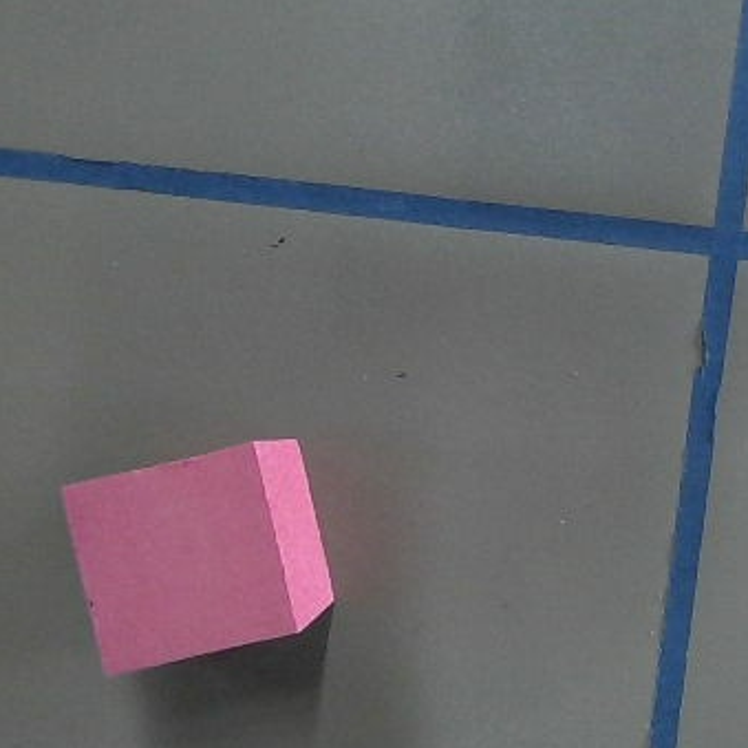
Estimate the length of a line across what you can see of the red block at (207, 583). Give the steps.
Real size ≈ 5.8 cm
Edges: (179, 463), (223, 650)
Size in the image = √((223 - 179)² + (650 - 463)²) = 192 px
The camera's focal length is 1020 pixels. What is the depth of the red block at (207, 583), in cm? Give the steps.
Depth = focal length × real size / size in the image = 1020 × 5.8 / 192 = 30.8 cm
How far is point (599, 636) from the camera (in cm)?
36.7
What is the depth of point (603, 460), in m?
0.37
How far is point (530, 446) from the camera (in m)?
0.37
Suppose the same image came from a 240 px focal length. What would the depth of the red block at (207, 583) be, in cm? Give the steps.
Depth = focal length × real size / size in the image = 240 × 5.8 / 192 = 7.2 cm
